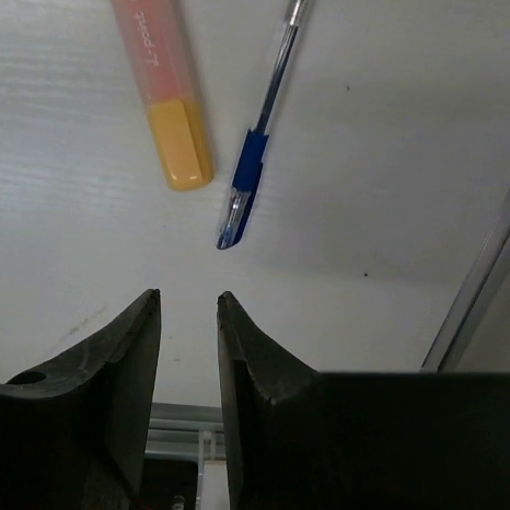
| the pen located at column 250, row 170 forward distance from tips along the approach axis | 8.0cm. |
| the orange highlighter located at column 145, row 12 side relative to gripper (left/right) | Left. |
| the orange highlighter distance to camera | 17.4cm. |
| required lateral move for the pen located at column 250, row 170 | Right. |
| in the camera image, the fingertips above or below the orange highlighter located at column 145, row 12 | Below. |
